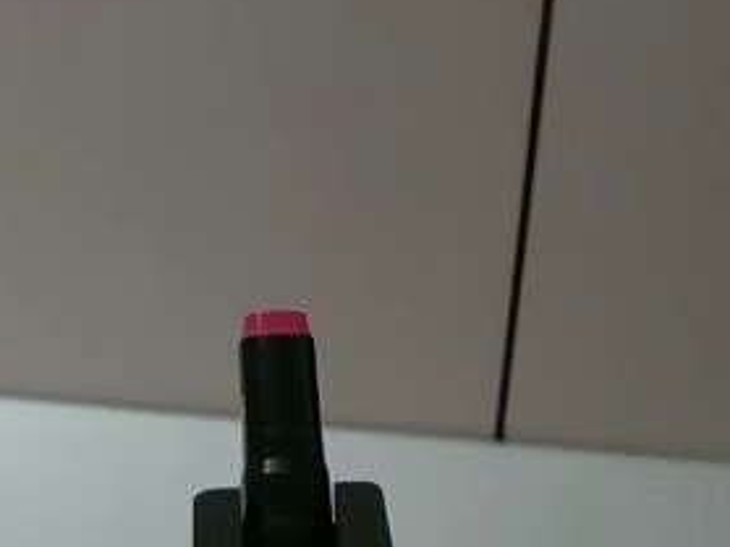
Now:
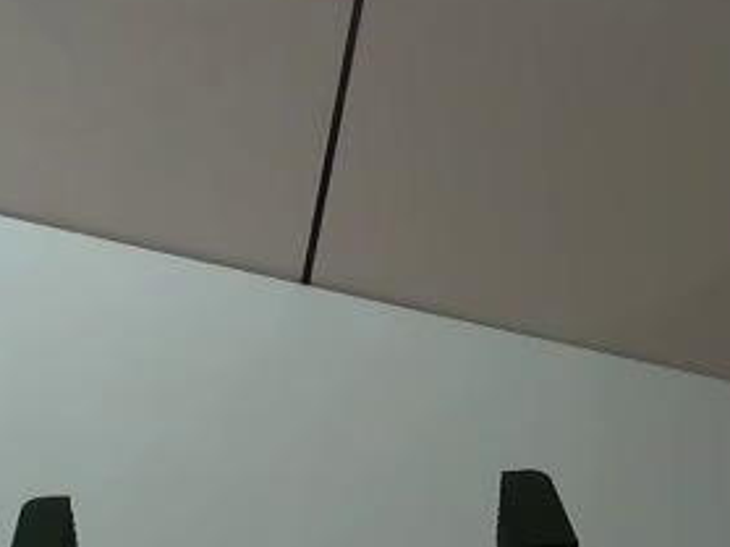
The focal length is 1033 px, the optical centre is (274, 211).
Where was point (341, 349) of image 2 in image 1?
[562, 521]
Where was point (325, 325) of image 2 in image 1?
[538, 494]
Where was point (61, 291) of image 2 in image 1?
hidden
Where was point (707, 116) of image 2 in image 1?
out of view
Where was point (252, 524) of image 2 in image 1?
out of view
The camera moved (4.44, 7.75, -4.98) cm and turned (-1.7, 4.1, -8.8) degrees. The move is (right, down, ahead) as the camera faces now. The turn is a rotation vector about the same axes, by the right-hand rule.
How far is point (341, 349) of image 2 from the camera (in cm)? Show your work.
In image 1: (562, 521)
Lens distortion: small
With the camera's turn undone = (562, 521) rotated by (1.7, -4.1, 8.8) degrees = (435, 517)
Disparity in y = 517 − 349 = 168 px
Pixels from centre = 517 − 211 = 306 px
Depth = (focal length × move down − pixels from centre × move ahead) / disparity = (1033 × 7.75 − 306 × (-4.98)) / 168 = (8005.75 − (-1523.88)) / 168 = 9529.63 / 168 = 56.7 cm
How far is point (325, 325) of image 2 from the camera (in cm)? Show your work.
In image 1: (538, 494)
Lens distortion: small
With the camera's turn undone = (538, 494) rotated by (1.7, -4.1, 8.8) degrees = (416, 488)
Disparity in y = 488 − 325 = 163 px
Pixels from centre = 488 − 211 = 277 px
Depth = (focal length × move down − pixels from centre × move ahead) / disparity = (1033 × 7.75 − 277 × (-4.98)) / 163 = (8005.75 − (-1379.46)) / 163 = 9385.21 / 163 = 57.6 cm
